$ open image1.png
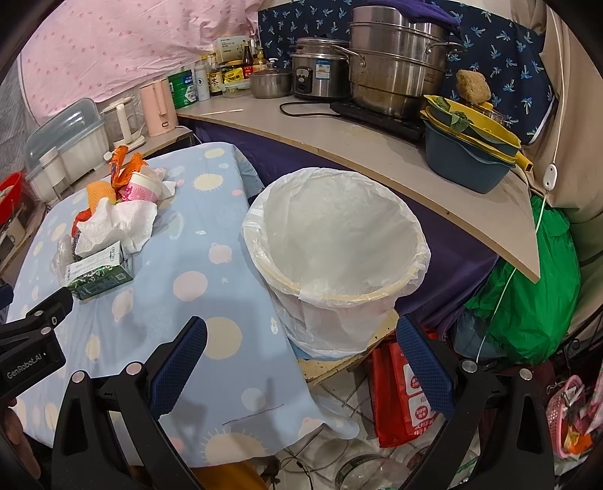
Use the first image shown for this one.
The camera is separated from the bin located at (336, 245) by 47.8 centimetres.
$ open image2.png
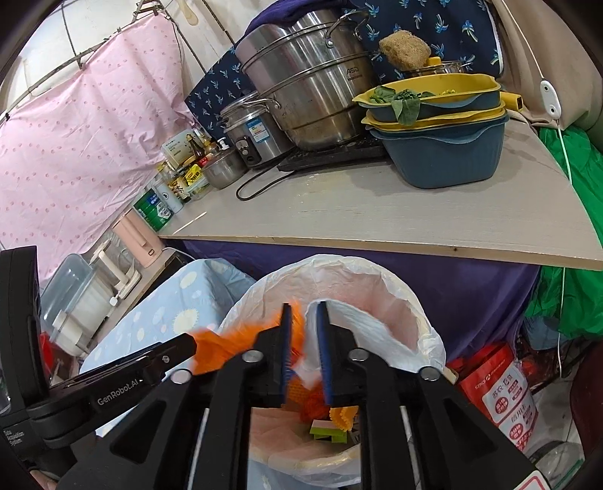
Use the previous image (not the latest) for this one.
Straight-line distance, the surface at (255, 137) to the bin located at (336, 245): 45.5 centimetres.
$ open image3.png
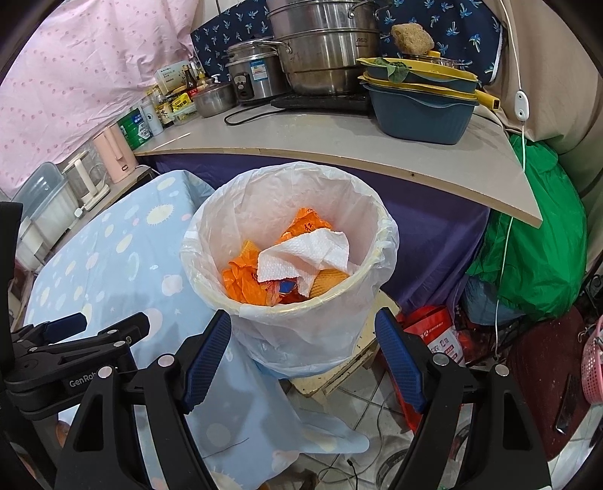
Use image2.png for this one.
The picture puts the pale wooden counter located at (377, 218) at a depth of 30.0 centimetres.
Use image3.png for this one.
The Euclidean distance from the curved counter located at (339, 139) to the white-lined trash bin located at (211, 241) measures 28.0 centimetres.
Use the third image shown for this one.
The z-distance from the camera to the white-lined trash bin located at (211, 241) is 29.1 centimetres.
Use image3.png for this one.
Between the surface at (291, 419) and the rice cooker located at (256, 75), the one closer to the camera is the surface at (291, 419).
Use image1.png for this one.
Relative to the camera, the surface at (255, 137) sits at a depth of 66.6 centimetres.
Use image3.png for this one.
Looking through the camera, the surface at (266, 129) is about 48.2 centimetres away.
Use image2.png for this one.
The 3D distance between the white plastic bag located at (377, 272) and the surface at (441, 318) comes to 32.9 centimetres.
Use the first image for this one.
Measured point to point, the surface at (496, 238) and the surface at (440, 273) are 24.8 centimetres apart.
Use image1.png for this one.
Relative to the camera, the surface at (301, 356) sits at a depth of 29.7 centimetres.
